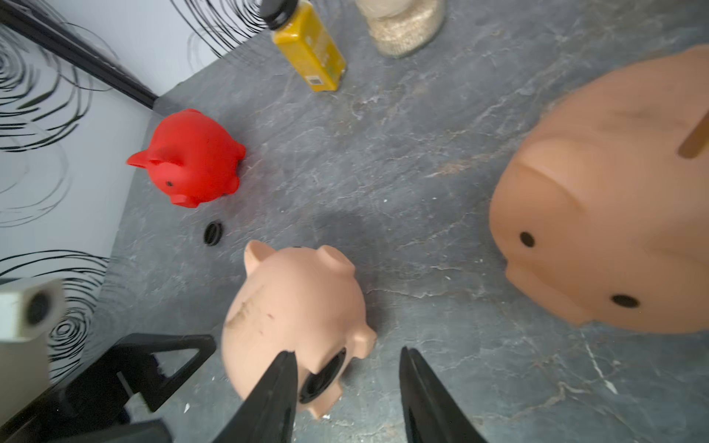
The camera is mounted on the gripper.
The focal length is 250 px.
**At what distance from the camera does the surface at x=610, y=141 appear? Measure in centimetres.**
About 8.7 cm.

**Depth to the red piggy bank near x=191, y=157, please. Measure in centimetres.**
About 30.5 cm.

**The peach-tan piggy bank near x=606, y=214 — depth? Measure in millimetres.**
About 89 mm.

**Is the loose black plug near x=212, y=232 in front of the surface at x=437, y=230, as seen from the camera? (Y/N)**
N.

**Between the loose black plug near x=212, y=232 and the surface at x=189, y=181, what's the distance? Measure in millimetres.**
About 84 mm.

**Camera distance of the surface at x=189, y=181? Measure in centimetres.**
About 31.0 cm.

